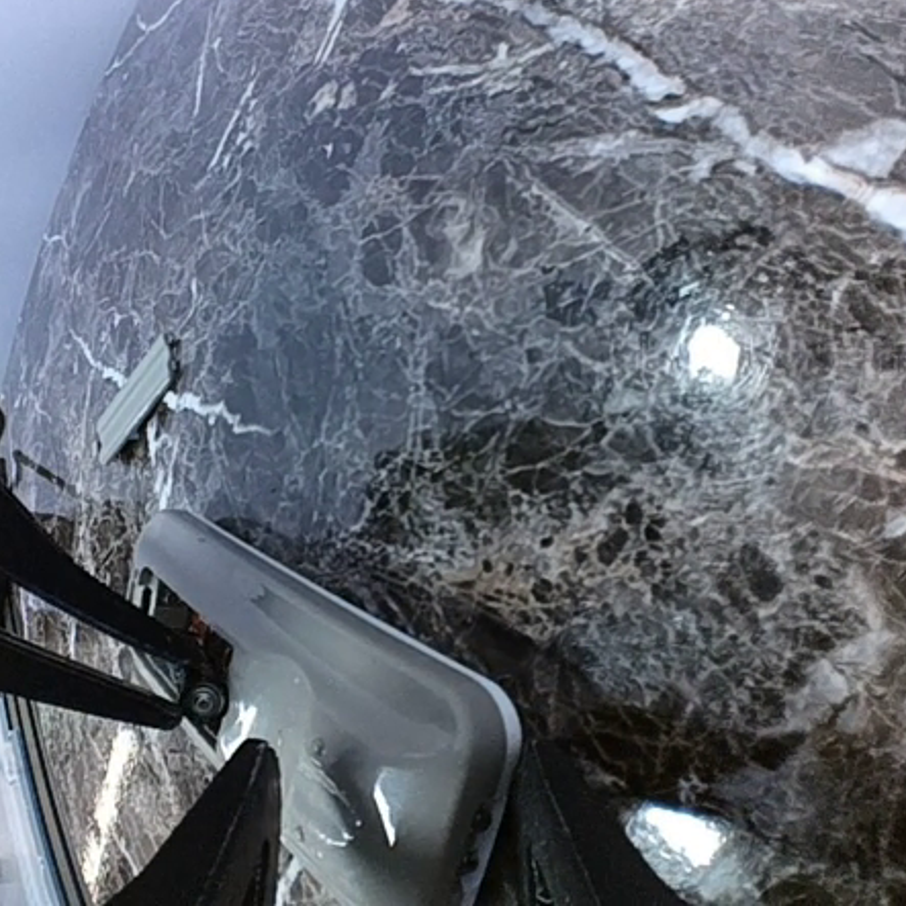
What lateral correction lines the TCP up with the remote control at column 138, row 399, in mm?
Left 98 mm.
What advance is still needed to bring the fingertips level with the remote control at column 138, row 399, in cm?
About 16.5 cm.
